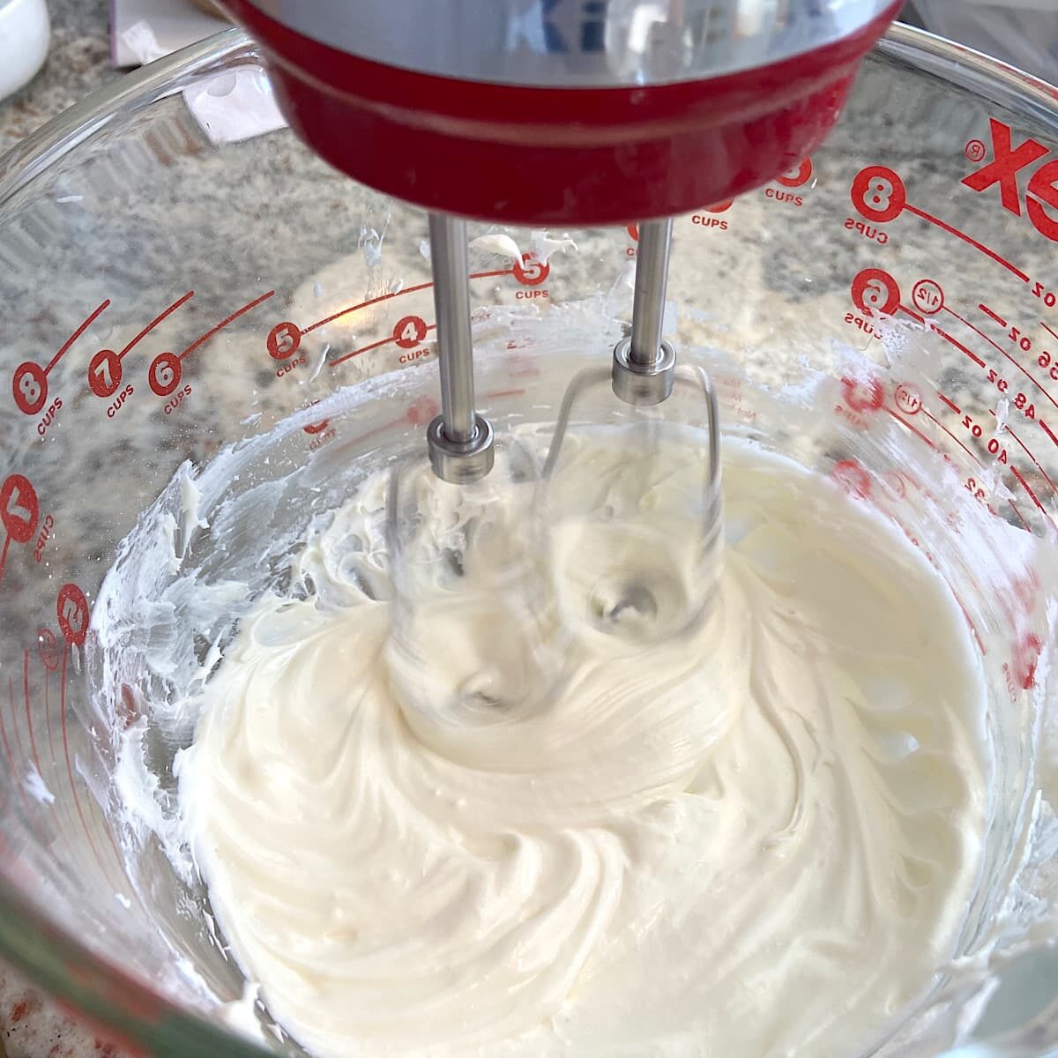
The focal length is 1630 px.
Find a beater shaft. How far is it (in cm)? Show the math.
Position in the image: (456, 361)
Edge pixels: (445, 215), (462, 481)
Span in the image = √((462 - 445)² + (481 - 215)²) = 267 px
Physical span ≈ 5.8 cm
Distance = focal length · physical span / span in the image = 1630 · 5.8 / 267 = 35.4 cm
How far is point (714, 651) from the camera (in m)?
0.46
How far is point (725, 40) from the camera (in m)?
0.25
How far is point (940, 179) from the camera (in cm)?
43.6
